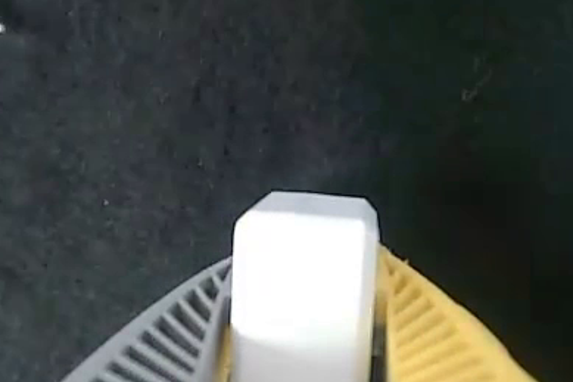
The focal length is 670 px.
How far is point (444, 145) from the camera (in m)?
0.129
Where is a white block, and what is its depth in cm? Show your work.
Position in the image: (302, 372)
Endpoints: (232, 360), (370, 369)
Size in the image = √((370 − 232)² + (369 − 360)²) = 138 px
True size ≈ 2.2 cm
Distance from the camera = focal length × true size ÷ size in the image = 670 × 2.2 ÷ 138 = 10.7 cm
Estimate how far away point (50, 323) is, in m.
0.147
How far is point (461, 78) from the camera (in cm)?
12.8
